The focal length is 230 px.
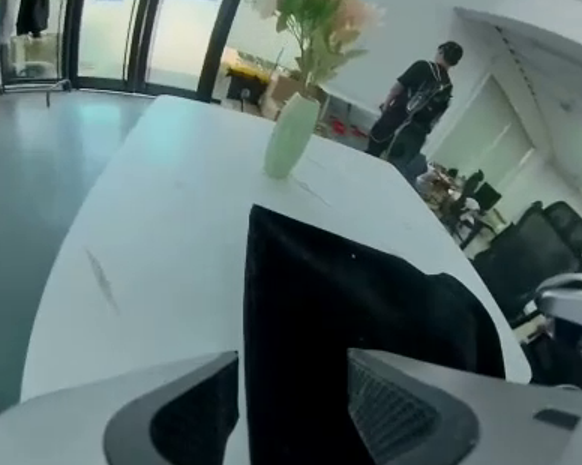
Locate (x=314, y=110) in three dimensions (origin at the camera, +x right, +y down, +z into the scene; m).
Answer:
(0.031, -0.167, 0.288)

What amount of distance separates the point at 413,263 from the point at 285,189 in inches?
9.51

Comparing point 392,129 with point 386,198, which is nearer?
point 386,198

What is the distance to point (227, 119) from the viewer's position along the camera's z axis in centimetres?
44.7

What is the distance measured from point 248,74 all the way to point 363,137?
1.325 meters

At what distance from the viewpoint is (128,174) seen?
23.7cm

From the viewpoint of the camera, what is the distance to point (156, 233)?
0.203m

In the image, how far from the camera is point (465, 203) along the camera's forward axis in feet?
9.776

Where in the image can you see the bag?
[321, 326]

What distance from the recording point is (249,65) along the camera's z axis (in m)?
2.150

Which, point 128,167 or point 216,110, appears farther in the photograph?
point 216,110

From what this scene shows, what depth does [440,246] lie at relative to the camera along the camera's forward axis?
441 millimetres

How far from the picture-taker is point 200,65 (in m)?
2.088

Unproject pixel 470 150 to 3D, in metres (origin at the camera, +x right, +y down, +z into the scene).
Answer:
(3.110, -1.460, 3.220)

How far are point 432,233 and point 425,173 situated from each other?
339.0 cm

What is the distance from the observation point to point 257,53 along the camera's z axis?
209.5 centimetres

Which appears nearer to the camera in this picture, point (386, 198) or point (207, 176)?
point (207, 176)

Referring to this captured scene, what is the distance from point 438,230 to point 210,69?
8.821 feet
